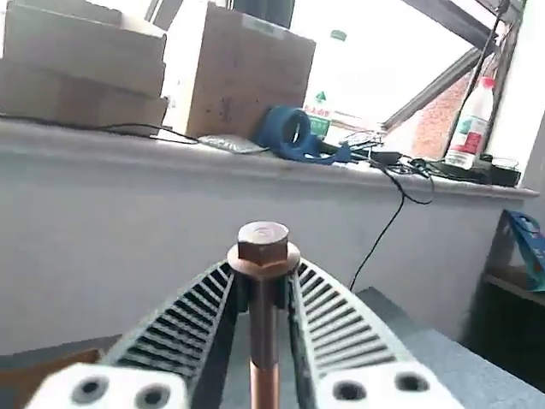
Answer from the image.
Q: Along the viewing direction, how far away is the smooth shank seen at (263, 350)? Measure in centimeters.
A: 13.2 cm
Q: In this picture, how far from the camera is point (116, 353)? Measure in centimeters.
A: 8.3 cm
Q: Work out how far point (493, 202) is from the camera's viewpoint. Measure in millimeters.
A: 1064 mm
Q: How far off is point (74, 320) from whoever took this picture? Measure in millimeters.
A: 463 mm
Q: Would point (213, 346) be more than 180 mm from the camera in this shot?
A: No
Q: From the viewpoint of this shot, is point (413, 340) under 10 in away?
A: No
